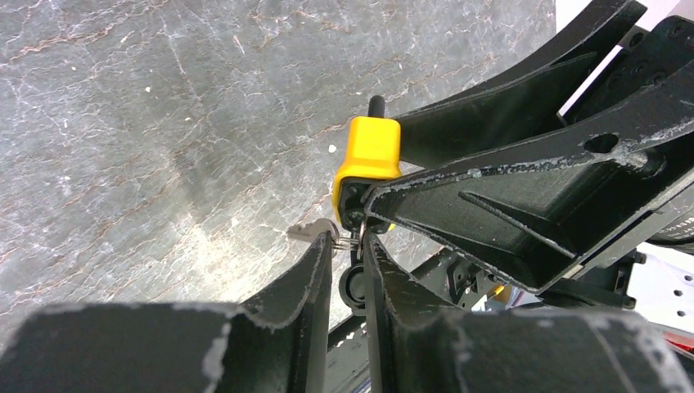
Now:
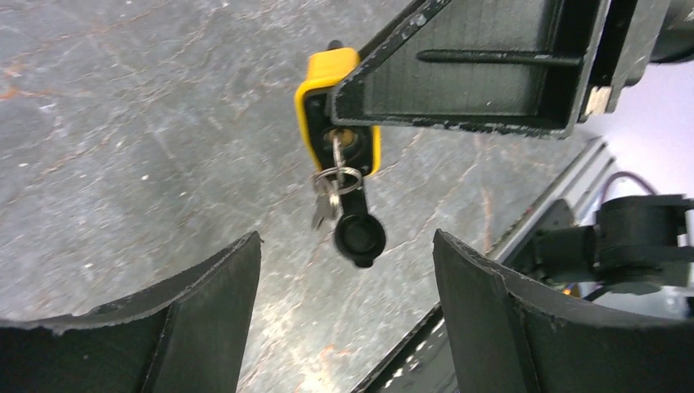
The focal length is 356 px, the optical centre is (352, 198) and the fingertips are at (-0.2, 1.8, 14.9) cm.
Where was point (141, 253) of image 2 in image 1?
[129, 176]
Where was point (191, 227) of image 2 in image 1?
[190, 159]
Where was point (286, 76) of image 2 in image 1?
[325, 11]
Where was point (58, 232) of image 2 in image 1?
[34, 131]
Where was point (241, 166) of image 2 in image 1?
[255, 103]
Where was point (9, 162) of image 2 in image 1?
out of view
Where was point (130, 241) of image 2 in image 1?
[119, 161]
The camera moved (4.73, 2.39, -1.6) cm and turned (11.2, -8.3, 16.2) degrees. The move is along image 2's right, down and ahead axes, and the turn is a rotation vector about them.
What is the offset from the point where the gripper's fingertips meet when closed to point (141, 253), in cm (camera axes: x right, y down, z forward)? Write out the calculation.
In image 1: (129, 176)
Lens distortion: small
Without the rotation = (129, 176) rotated by (-11.2, 8.3, -16.2) degrees = (203, 297)
Shift in x = 203 − 141 = 62 px
Pixels from centre = 203 − 352 = -149 px
Depth = (focal length × move right − pixels from centre × move ahead) / shift = (356 × 4.73 − (-149) × (-1.6)) / 62 = (1683.88 − 238.4) / 62 = 1445.48 / 62 = 23.3 cm
Right of the camera ≈ -14.1 cm
Down from the camera ≈ 3.6 cm
Offset = (right, down, depth) − fingertips = (-14.1, 3.6, 23.3) − (-0.2, 1.8, 14.9) = (-13.9, 1.8, 8.4) cm
Between the fingers? no
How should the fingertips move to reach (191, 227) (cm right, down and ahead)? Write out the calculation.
In image 1: (190, 159)
Lens distortion: small
Without the rotation = (190, 159) rotated by (-11.2, 8.3, -16.2) degrees = (253, 266)
Shift in x = 253 − 191 = 62 px
Pixels from centre = 253 − 352 = -99 px
Depth = (focal length × move right − pixels from centre × move ahead) / shift = (356 × 4.73 − (-99) × (-1.6)) / 62 = (1683.88 − 158.4) / 62 = 1525.48 / 62 = 24.6 cm
Right of the camera = (x − centre x) × depth / focal length = (191 − 352) × 24.6 / 356 = -11.1 cm
Down from the camera = (y − centre y) × depth / focal length = (227 − 198) × 24.6 / 356 = 2.0 cm
Offset = (right, down, depth) − fingertips = (-11.1, 2.0, 24.6) − (-0.2, 1.8, 14.9) = (-10.9, 0.2, 9.7) cm
Between the fingers? no
